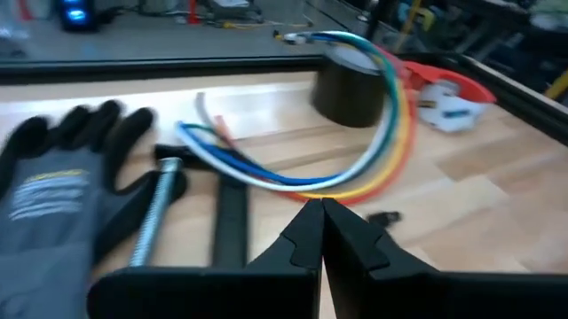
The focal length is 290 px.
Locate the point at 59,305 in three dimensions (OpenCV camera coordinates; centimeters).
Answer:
(-12.1, 7.6, 15.2)

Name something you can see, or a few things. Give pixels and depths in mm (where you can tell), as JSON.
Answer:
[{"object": "threaded screw", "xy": [155, 221], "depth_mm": 209}, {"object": "strands", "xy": [355, 168]}]

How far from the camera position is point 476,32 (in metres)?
2.398

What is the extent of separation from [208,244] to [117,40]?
100.02 inches

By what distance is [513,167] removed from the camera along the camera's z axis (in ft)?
1.242

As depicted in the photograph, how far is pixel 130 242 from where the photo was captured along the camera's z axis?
0.663 ft

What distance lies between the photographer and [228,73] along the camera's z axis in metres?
0.408

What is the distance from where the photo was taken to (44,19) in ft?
7.174

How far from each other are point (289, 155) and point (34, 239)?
0.702ft

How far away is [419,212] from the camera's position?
0.930 ft

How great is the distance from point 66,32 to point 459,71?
263.6 centimetres

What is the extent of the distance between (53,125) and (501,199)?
0.476 m

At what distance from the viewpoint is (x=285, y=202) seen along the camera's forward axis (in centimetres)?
26.0

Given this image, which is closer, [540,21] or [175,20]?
[540,21]

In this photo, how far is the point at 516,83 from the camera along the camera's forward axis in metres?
0.565

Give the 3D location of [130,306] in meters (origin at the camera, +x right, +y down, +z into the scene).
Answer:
(-0.019, 0.018, 0.035)

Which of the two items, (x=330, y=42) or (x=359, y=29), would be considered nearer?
(x=330, y=42)

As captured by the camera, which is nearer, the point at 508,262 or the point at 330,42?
the point at 508,262
